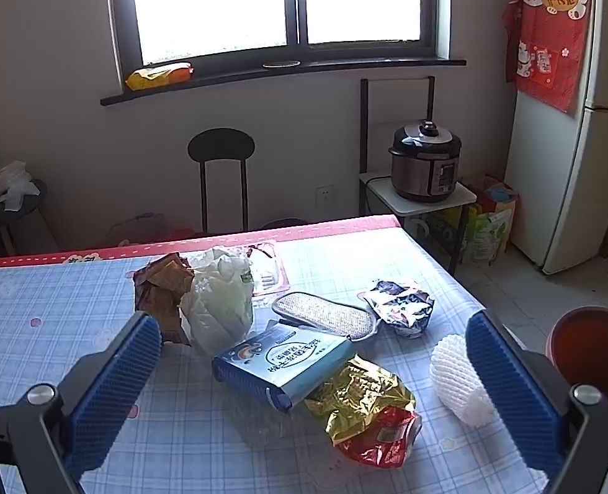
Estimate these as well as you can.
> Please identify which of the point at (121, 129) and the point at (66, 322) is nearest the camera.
The point at (66, 322).
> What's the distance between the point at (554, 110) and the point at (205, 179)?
150 cm.
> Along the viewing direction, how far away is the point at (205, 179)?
136 cm.
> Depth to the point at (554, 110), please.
132 cm.
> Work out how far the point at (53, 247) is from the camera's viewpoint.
137 cm.
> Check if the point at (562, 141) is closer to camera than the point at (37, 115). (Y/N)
N.
